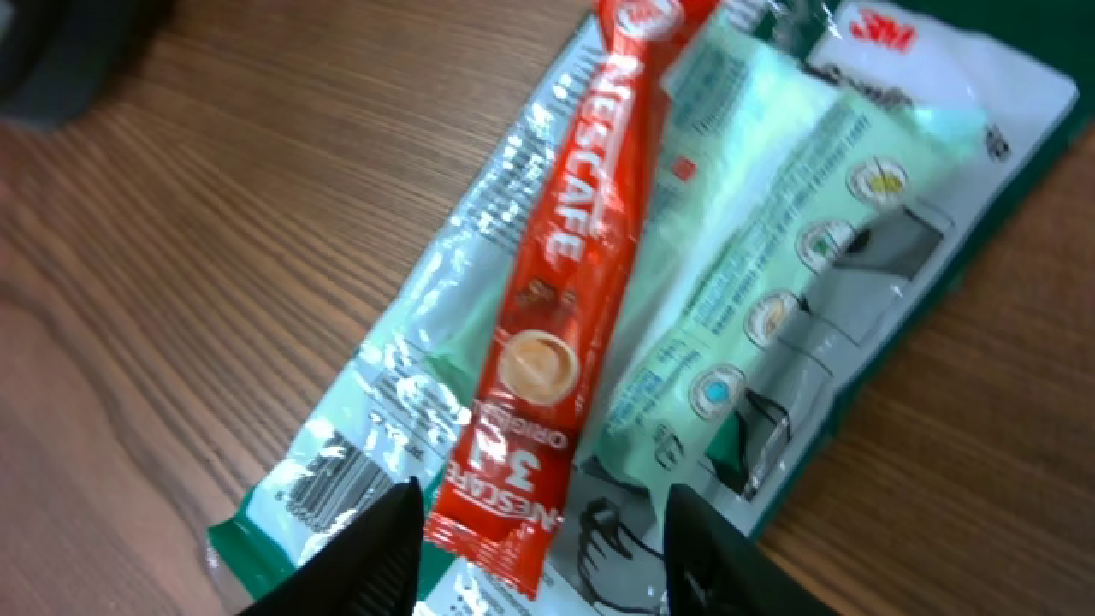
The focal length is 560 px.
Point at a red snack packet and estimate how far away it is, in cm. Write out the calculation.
Position in the image: (497, 519)
Opposite edges: (515, 263), (621, 297)
Apparent size = sqrt((621 - 515)^2 + (297 - 263)^2) = 111 px
Real size ≈ 2.6 cm
Depth = focal length * real size / apparent size = 560 * 2.6 / 111 = 13.1 cm
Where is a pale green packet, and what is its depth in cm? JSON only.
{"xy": [868, 161], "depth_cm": 11.9}
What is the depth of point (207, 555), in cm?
20.8
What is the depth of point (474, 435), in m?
0.130
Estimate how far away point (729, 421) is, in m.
0.141
